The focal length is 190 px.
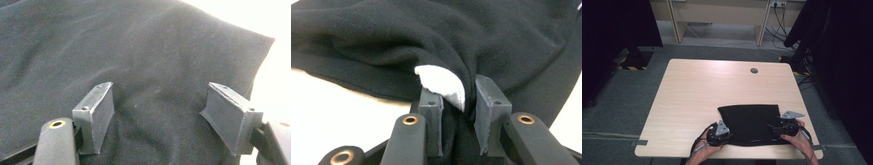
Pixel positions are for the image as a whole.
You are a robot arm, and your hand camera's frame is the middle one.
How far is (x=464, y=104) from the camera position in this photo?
0.323ft

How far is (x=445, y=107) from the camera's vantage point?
0.10m

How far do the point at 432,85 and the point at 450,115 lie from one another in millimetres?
18

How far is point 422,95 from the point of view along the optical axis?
9.1cm

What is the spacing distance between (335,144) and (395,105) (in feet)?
0.15

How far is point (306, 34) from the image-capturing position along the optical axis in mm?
128

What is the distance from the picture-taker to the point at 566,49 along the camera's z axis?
16.0cm

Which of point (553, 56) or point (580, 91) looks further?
point (553, 56)

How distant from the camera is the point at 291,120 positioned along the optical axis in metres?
0.13

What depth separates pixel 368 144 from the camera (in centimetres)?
10.0

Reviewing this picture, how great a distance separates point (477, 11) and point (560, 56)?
81mm

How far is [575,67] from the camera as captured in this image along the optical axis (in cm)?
14.5

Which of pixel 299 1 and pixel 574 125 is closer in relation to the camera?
pixel 574 125

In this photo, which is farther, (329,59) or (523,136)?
(329,59)

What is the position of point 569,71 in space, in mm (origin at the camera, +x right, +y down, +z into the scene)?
(103, -9, 141)

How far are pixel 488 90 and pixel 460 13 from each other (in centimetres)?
10.2

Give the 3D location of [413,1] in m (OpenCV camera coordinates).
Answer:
(-0.019, -0.066, 0.151)
